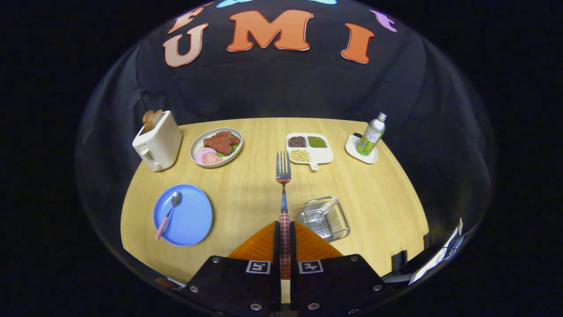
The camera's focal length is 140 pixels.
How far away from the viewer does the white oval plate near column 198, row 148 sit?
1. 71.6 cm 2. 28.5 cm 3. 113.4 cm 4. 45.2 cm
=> 4
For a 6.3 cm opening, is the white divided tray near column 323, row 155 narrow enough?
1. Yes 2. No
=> 2
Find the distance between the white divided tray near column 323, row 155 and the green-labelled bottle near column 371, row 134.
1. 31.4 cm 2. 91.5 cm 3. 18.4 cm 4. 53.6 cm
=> 3
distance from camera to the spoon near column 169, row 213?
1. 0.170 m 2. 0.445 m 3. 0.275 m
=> 3
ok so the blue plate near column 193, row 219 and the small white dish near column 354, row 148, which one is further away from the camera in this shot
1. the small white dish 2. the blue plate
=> 1
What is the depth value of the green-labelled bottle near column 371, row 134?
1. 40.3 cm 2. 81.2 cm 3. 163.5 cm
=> 1
